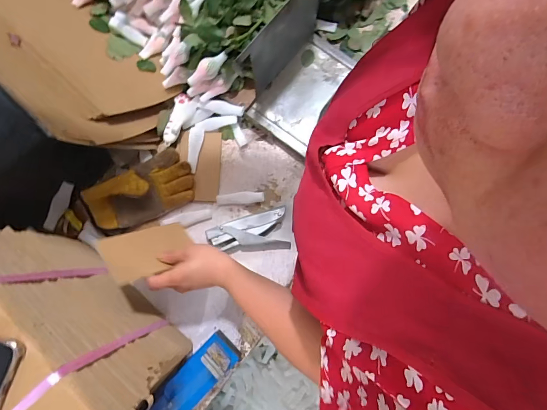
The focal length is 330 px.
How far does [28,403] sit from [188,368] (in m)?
0.27

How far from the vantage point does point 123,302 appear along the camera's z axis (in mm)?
523

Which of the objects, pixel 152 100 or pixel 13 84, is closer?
pixel 13 84

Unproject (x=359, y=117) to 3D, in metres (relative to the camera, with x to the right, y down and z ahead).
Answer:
(0.074, -0.076, 0.288)

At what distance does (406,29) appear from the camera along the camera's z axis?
0.27 m

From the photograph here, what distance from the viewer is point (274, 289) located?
47.1 centimetres

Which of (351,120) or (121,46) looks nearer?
(351,120)

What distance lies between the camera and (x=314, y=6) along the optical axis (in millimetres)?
665

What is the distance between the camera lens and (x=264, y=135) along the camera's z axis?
0.66 metres

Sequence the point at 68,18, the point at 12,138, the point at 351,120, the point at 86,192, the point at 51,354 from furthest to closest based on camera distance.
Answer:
the point at 68,18 > the point at 86,192 > the point at 12,138 > the point at 51,354 > the point at 351,120

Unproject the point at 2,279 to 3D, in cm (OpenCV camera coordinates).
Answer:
(-29.2, 8.1, 36.0)

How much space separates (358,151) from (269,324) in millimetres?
271

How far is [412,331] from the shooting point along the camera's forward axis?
0.709 feet

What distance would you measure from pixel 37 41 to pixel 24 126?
0.23 m

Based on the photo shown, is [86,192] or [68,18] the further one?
[68,18]

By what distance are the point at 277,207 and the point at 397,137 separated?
0.38 metres

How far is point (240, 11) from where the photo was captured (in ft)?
1.94

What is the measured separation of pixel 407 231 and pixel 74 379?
1.109 feet

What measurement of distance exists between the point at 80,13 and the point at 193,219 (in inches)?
19.23

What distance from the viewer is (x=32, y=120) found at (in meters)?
0.47

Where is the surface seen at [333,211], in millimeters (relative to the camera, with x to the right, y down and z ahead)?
(54, 5, 297)

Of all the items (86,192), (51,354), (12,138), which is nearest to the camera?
(51,354)

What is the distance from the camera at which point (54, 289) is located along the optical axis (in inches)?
16.74
